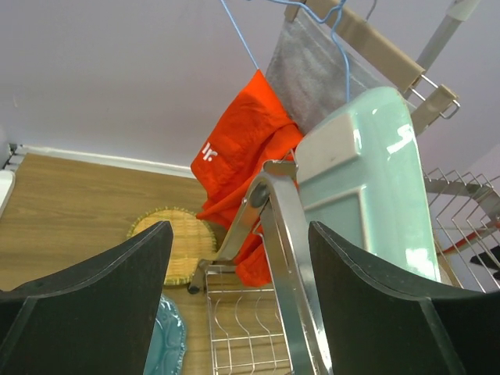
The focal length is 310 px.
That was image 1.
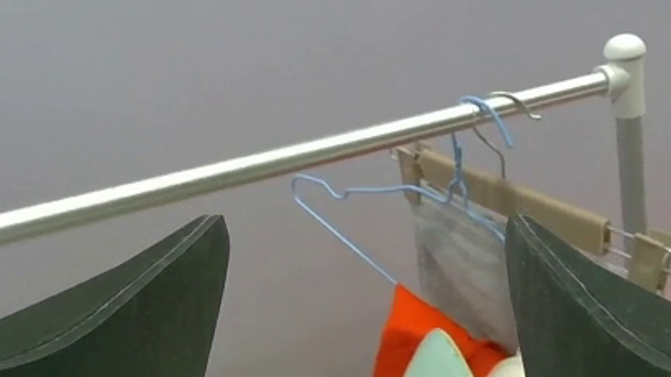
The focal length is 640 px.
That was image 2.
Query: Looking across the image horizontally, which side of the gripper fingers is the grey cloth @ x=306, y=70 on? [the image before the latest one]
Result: right
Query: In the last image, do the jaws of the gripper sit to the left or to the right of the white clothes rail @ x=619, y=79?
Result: left
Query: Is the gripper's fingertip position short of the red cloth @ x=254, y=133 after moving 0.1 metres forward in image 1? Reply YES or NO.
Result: YES
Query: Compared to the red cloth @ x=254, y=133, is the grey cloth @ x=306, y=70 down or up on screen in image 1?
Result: up
